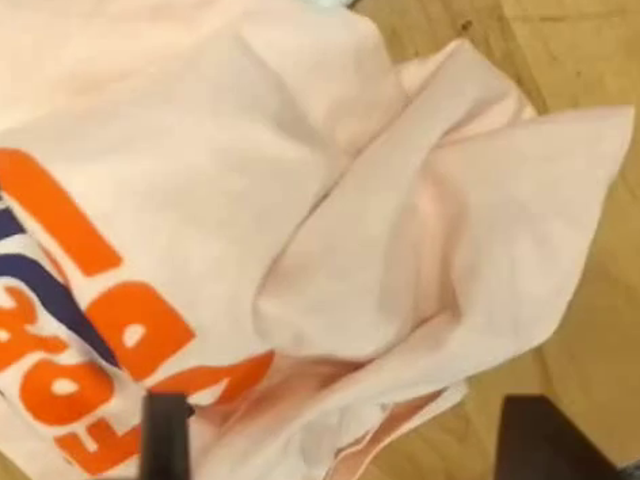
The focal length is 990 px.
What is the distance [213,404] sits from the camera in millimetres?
314

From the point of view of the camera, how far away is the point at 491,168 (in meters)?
0.328

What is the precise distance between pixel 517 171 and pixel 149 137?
0.117 metres

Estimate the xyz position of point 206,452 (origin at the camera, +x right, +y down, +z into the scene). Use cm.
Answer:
(-3.8, 7.1, 32.6)

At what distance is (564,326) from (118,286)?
0.644 feet

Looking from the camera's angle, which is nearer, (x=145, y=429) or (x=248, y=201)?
(x=145, y=429)

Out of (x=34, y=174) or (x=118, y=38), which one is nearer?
(x=34, y=174)

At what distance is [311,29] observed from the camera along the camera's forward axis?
0.335 m

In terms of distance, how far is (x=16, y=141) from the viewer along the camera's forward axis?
11.64 inches

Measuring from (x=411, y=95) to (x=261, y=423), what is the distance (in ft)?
0.421

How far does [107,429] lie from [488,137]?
0.161m

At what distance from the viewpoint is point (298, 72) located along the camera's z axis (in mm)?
333

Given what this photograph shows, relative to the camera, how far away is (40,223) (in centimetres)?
28.5

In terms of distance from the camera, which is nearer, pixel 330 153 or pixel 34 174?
pixel 34 174

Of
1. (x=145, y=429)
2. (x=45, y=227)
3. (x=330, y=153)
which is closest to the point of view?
(x=145, y=429)

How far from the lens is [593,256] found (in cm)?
40.4

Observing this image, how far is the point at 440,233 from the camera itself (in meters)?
0.324

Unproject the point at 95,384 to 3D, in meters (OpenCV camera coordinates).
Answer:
(-0.077, 0.050, 0.334)

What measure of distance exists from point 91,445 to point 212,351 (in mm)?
77

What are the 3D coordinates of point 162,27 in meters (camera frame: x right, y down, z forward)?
(-0.054, -0.072, 0.342)

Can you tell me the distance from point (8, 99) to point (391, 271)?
151 millimetres

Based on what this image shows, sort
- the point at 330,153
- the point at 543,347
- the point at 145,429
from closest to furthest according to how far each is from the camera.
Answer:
the point at 145,429 < the point at 330,153 < the point at 543,347

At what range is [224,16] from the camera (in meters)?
0.337
